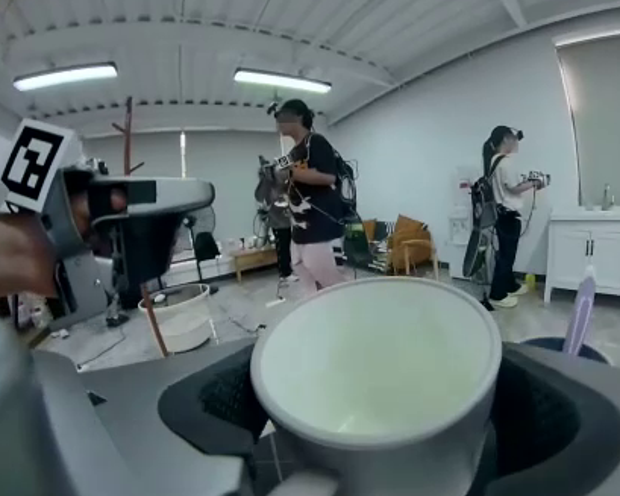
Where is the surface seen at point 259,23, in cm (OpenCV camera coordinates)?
(-72.5, -237.6, 191.3)

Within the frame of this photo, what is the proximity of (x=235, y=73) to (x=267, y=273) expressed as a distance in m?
3.33

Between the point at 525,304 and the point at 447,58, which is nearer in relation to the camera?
the point at 525,304

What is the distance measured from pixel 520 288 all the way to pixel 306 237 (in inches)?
85.89

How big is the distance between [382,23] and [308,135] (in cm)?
199.7

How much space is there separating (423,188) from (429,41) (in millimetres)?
2134

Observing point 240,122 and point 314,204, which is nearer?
point 314,204

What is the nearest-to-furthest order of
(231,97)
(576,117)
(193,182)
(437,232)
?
1. (193,182)
2. (576,117)
3. (437,232)
4. (231,97)

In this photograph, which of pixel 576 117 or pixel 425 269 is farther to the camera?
pixel 425 269

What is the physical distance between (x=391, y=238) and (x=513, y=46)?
9.951 ft

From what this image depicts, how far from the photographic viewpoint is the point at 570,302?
48.38 inches

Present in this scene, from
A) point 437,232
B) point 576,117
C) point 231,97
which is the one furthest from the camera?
point 231,97

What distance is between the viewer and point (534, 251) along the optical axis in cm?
169.2

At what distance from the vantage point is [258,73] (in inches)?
93.53

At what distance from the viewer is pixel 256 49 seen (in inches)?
84.25

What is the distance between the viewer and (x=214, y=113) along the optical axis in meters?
3.94

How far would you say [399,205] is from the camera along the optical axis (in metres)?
3.65

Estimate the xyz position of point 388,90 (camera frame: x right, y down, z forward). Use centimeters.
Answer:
(117.5, -263.0, 312.4)

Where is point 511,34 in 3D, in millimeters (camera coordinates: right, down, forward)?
(2053, -2414, 1234)

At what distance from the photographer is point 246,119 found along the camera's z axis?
4201mm

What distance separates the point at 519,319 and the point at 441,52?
11.012ft

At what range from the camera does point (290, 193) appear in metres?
1.53

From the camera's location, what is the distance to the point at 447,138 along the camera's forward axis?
252.0 centimetres
